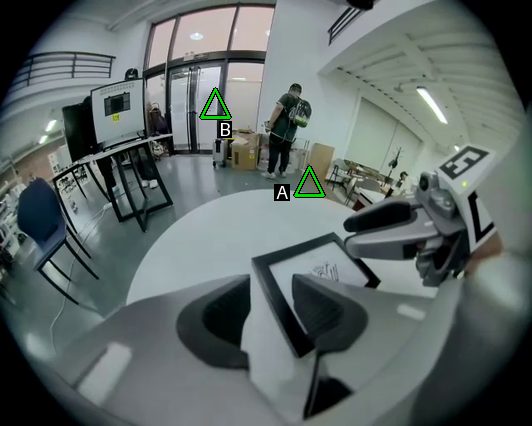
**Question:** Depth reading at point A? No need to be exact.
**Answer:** 2.6 m

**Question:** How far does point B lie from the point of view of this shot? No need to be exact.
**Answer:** 2.5 m

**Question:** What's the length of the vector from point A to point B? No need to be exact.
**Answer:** 3.1 m

